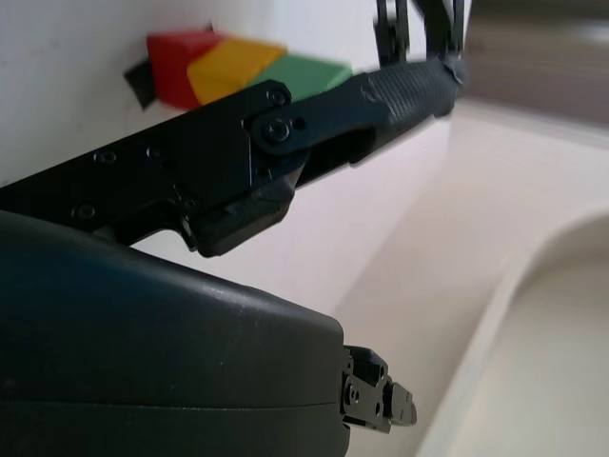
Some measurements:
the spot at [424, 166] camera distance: 86 centimetres
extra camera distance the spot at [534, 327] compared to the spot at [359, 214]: 16 centimetres
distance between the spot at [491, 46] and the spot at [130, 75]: 180 centimetres
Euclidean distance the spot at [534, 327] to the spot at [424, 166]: 43 centimetres
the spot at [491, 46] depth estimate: 164 centimetres
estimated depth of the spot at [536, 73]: 152 centimetres
